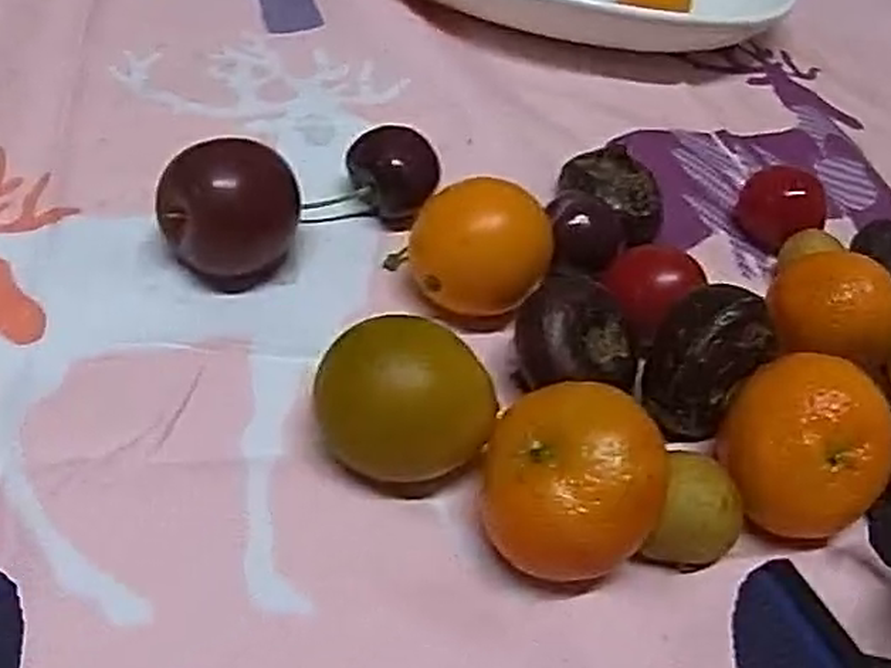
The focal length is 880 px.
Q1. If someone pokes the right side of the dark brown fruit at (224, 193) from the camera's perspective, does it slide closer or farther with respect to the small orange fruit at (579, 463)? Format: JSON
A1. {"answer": "farther"}

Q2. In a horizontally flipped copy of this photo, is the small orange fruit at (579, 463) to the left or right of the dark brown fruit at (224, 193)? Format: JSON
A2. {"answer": "left"}

